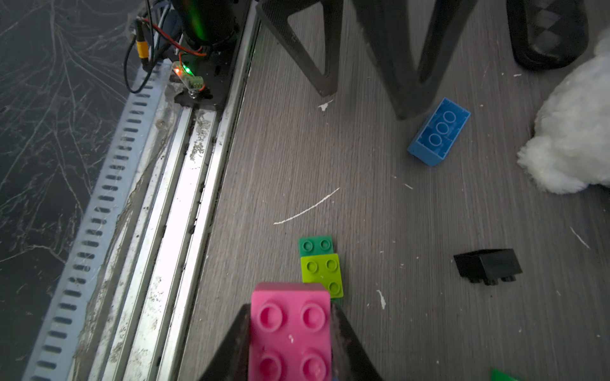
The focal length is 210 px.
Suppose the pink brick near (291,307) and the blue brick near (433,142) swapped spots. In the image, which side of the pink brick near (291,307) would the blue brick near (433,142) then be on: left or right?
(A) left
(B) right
A
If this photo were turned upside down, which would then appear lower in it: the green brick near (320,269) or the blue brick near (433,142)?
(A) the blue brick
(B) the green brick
A
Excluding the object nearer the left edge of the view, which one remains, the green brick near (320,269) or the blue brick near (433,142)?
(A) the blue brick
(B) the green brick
A
